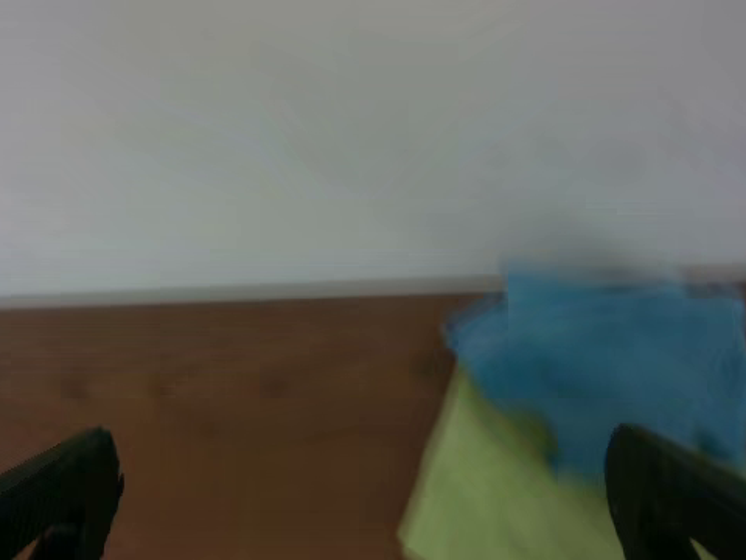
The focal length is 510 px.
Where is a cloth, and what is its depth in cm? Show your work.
Pixel: (599, 357)
Endpoints: (597, 475), (613, 287)
Apparent size = √((613 − 597)² + (475 − 287)²) = 189 px
True size ≈ 13.7 cm
Depth = focal length × true size / apparent size = 510 × 13.7 / 189 = 37.0 cm
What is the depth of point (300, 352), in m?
0.456
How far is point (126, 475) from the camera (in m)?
0.399
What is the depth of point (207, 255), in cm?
51.0
